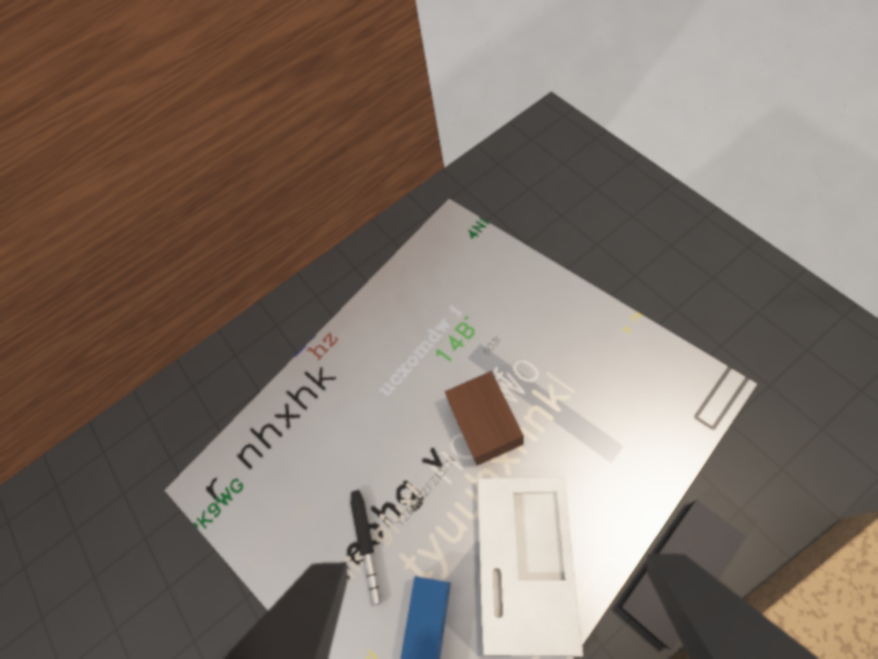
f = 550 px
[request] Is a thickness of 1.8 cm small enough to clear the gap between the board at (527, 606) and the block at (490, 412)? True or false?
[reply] False
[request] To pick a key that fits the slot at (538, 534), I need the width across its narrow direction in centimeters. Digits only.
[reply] 2.7
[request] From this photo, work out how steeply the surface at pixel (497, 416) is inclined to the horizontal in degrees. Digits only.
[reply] 0
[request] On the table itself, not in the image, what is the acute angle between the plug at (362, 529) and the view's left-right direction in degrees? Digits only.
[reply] 75
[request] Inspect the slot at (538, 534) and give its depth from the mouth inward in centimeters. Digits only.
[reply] 0.7
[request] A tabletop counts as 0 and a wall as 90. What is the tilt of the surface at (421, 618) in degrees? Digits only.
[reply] 0
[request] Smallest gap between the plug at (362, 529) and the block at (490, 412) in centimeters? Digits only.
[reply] 7.7
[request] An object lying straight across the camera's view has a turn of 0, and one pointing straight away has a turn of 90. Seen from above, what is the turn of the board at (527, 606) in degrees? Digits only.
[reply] 90
